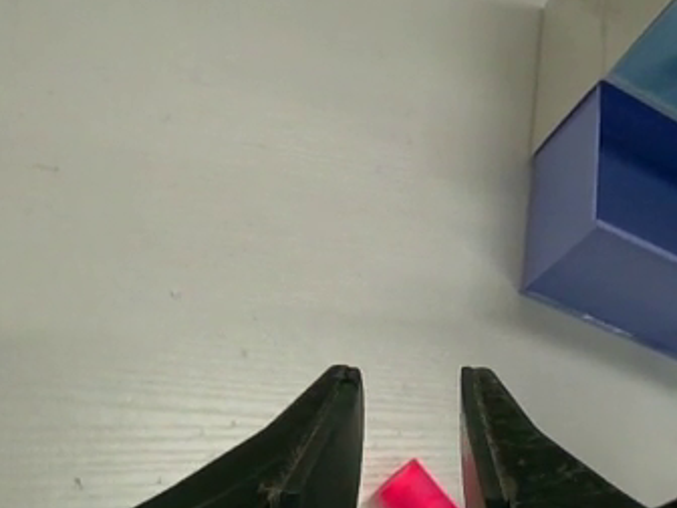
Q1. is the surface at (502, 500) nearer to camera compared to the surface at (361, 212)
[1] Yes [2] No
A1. 1

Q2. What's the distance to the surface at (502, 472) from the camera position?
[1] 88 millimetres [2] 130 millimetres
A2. 1

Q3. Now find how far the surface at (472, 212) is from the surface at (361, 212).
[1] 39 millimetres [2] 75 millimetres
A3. 2

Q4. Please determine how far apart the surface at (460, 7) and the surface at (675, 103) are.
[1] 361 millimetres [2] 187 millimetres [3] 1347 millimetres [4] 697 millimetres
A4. 2

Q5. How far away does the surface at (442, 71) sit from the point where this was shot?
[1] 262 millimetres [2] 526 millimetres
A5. 2

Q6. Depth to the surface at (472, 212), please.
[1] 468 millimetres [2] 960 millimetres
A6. 1

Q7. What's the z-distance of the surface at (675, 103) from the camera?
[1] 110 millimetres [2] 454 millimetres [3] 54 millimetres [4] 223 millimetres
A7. 2

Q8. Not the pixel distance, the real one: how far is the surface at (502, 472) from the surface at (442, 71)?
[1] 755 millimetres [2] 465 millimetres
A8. 2

